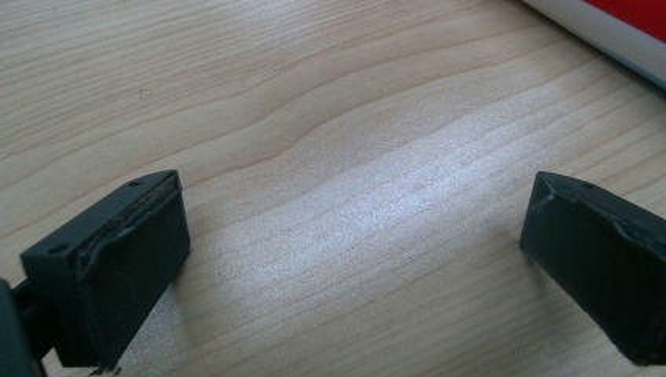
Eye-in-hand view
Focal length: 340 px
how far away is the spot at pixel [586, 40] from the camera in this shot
4.9 in
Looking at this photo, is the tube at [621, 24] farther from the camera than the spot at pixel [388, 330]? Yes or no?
Yes
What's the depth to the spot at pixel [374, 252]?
3.9 in
